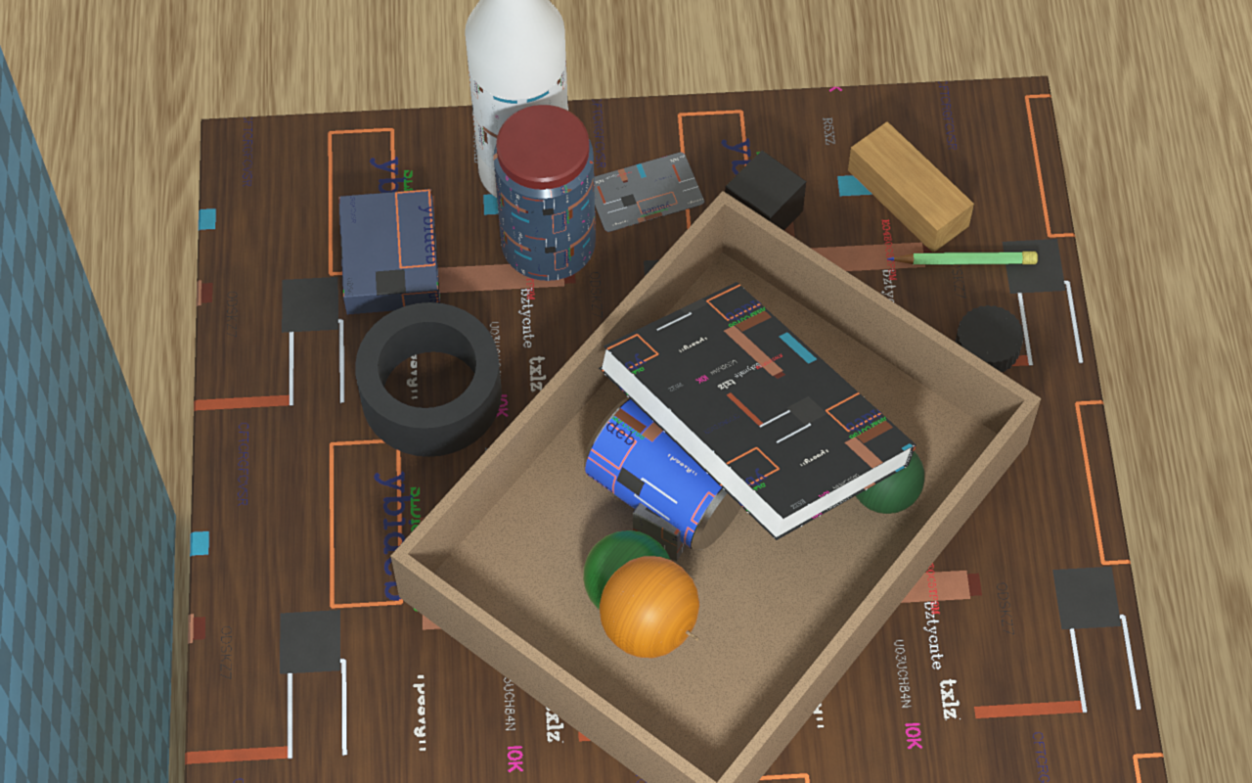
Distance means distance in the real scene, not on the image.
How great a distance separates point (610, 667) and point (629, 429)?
177 millimetres

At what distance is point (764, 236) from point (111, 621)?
30.98 inches

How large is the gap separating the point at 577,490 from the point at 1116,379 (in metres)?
1.108

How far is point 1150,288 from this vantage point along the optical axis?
9.579ft

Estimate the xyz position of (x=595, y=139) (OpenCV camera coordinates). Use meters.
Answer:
(-0.026, -0.210, 2.090)

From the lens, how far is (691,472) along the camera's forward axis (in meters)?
1.858

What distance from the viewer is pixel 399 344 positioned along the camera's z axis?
1.966 m

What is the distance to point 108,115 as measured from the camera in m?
3.040

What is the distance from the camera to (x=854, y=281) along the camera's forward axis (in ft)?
6.355

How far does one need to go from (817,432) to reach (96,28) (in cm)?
155.8

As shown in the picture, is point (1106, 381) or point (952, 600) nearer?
point (952, 600)

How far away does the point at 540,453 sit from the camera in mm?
1947

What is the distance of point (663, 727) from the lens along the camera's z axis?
1841 millimetres

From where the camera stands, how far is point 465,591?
1.893 meters

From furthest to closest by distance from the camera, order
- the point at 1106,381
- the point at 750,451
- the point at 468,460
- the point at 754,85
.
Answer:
the point at 754,85, the point at 1106,381, the point at 468,460, the point at 750,451

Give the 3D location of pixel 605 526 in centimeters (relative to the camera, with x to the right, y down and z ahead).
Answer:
(-1.5, 10.3, 191.9)

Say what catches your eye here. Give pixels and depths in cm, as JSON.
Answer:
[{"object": "cap", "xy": [991, 336], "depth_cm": 197.6}, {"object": "box", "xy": [388, 251], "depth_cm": 200.6}]
